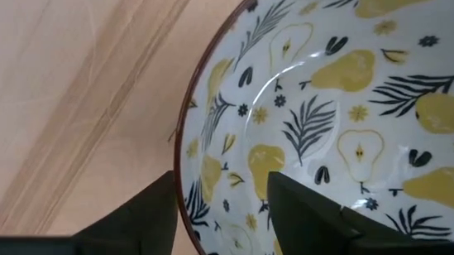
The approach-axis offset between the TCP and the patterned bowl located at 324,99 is 21 millimetres.
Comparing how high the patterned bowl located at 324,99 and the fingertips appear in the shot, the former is higher.
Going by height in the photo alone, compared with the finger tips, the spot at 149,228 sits lower.
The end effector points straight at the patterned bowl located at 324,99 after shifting 46 millimetres to the right and 33 millimetres up.
